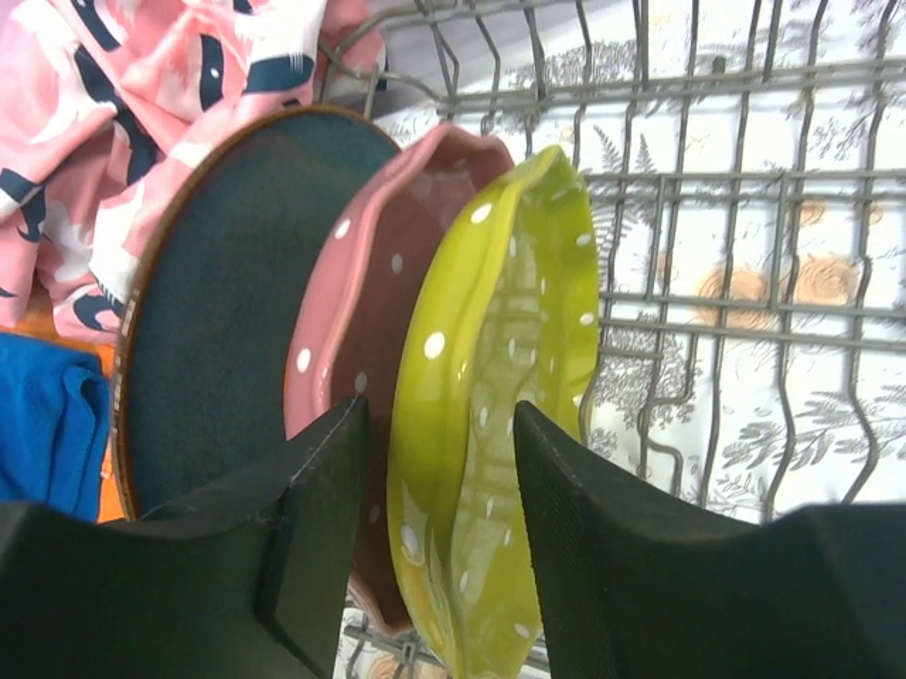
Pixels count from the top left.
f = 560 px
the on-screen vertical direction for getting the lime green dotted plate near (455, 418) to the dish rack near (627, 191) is up
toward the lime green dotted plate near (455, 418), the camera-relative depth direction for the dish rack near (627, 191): closer
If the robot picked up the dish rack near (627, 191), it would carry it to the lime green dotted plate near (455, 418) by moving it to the left in the frame.
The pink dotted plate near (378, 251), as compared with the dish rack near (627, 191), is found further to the left in the image.
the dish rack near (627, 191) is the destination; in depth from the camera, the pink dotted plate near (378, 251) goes farther
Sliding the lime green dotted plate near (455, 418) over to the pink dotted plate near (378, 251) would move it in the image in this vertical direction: up.
